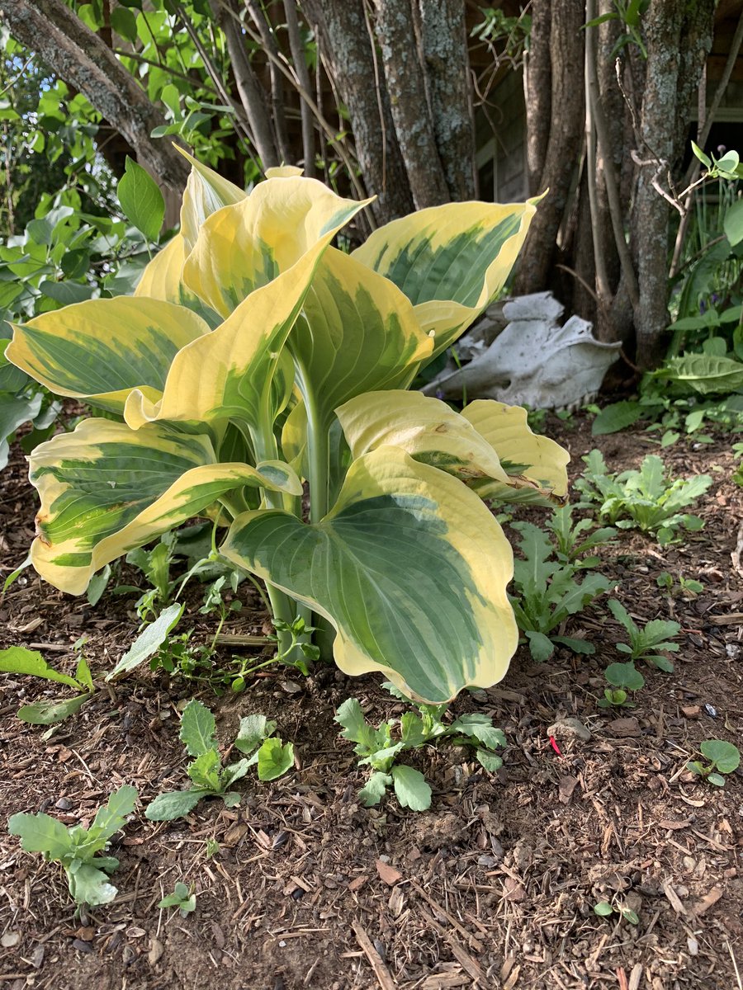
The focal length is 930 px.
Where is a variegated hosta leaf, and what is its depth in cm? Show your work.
Pixel: (396, 575)
Edge pixels: (243, 514), (515, 644)
Apparent span = √((515 − 243)² + (644 − 514)²) = 301 px
Physical span ≈ 21.1 cm
Depth = focal length × physical span / apparent span = 930 × 21.1 / 301 = 65.2 cm
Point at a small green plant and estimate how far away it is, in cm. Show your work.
Pixel: (412, 737)
Edge pixels: (355, 751), (504, 739)
Apparent span = √((504 − 355)² + (751 − 739)²) = 149 px
Physical span ≈ 11.2 cm
Depth = focal length × physical span / apparent span = 930 × 11.2 / 149 = 69.9 cm
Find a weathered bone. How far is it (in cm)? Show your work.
Pixel: (530, 357)
Edge pixels: (423, 389), (619, 347)
Apparent span = √((619 − 423)² + (389 − 347)²) = 200 px
Physical span ≈ 30.1 cm
Depth = focal length × physical span / apparent span = 930 × 30.1 / 200 = 140.0 cm
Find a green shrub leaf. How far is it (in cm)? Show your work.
Pixel: (142, 200)
Edge pixels: (127, 155), (155, 239)
Apparent span = √((155 − 127)² + (239 − 155)²) = 89 px
Physical span ≈ 8.3 cm
Depth = focal length × physical span / apparent span = 930 × 8.3 / 89 = 86.7 cm
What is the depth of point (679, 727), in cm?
74.1
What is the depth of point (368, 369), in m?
0.692
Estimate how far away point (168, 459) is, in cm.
74.9
